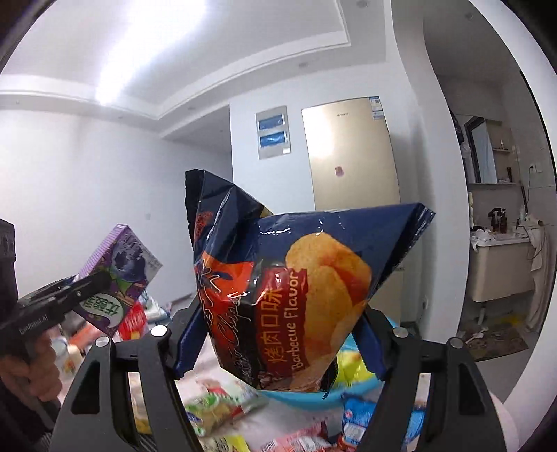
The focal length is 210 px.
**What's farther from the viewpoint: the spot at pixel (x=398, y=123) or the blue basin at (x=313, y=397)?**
the spot at pixel (x=398, y=123)

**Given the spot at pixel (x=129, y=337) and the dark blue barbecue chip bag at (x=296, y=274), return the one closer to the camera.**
the dark blue barbecue chip bag at (x=296, y=274)

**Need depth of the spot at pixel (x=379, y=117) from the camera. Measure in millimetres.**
1047 millimetres

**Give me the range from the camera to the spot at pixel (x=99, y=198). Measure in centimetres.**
176.0 centimetres

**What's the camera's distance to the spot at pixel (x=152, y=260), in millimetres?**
211 millimetres

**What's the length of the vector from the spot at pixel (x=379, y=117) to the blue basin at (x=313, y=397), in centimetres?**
135.0 centimetres

